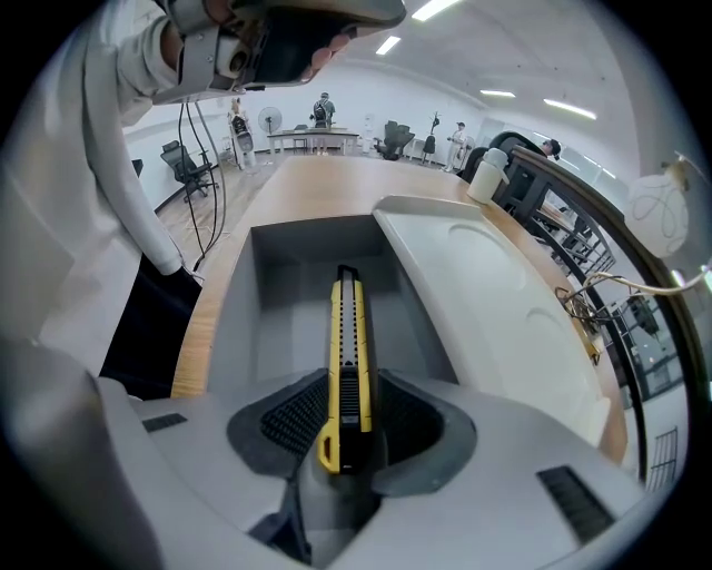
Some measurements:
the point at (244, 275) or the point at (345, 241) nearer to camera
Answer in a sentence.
When the point at (244, 275) and the point at (345, 241) are compared by distance to the camera, the closer is the point at (244, 275).

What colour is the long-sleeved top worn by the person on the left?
White

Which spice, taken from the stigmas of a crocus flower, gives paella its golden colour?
Saffron

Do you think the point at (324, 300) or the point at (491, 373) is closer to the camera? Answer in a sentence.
Of the point at (324, 300) and the point at (491, 373), the shallower in depth is the point at (491, 373).

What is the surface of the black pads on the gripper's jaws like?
The black pads have a fine, raised grid-like texture.

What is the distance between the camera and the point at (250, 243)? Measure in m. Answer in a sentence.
Seen from the camera, the point at (250, 243) lies at a depth of 0.134 m.

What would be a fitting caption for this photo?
A gripper holds a cutting tool over an open bin on a table in a bright workroom.

